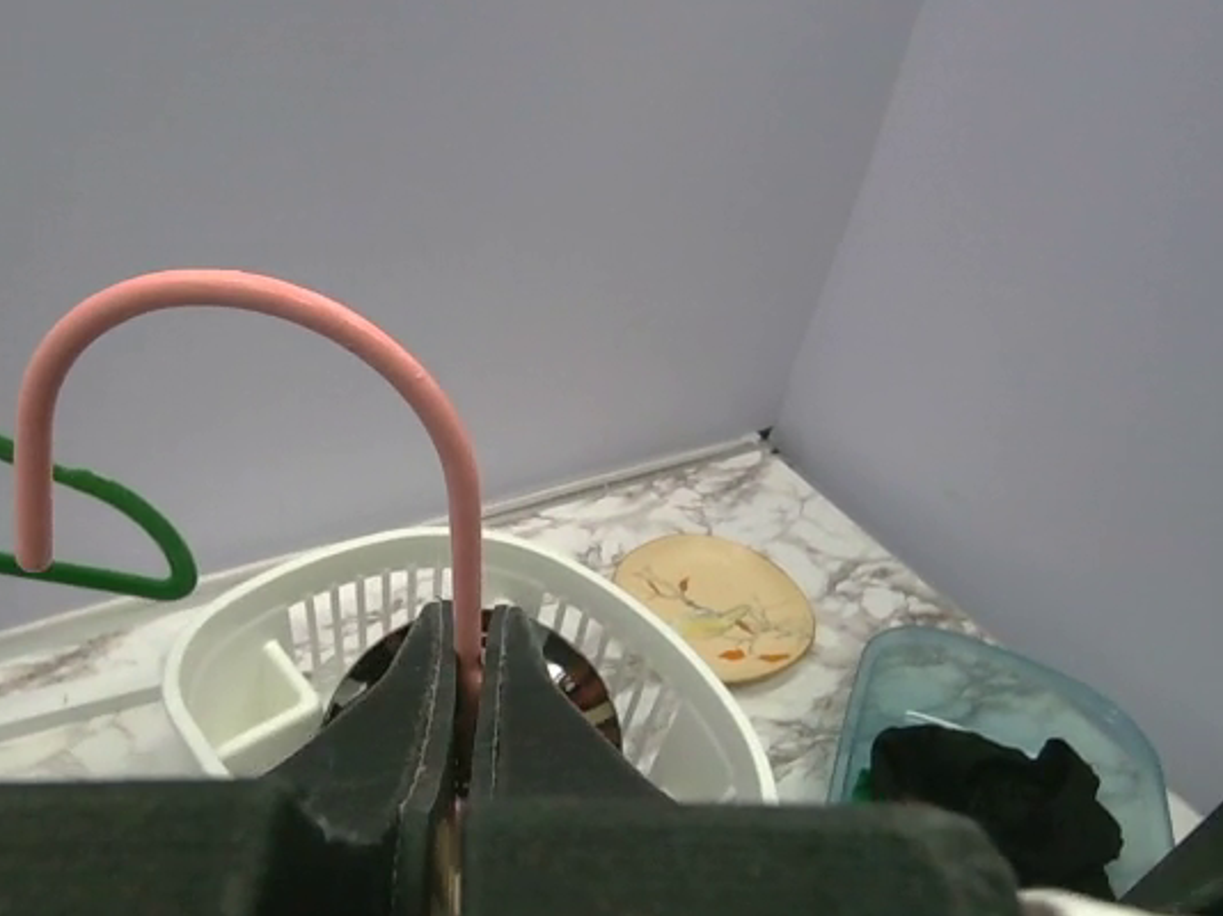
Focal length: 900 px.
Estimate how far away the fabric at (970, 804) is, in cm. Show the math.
True span: about 18.2 cm
Edge pixels: (868, 792), (1116, 823)
Span in the image = sqrt((1116 - 868)^2 + (823 - 792)^2) = 250 px
Distance = focal length * true span / span in the image = 900 * 18.2 / 250 = 65.5 cm
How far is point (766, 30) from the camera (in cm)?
81.5
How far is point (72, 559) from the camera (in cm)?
80.4
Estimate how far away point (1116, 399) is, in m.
0.825
